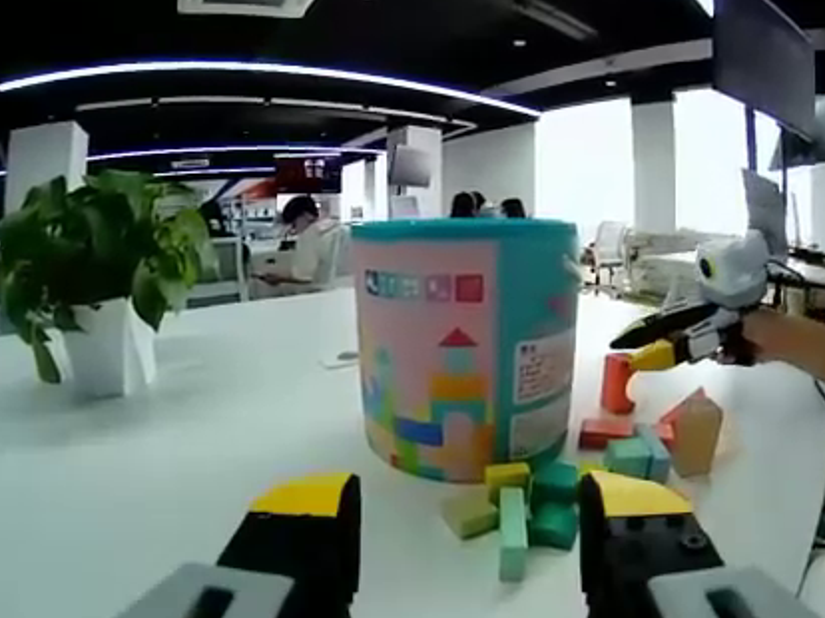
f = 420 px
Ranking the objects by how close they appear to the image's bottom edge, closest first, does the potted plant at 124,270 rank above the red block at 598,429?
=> no
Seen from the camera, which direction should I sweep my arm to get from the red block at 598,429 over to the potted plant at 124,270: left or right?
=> left
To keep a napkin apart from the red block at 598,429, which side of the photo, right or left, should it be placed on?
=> left
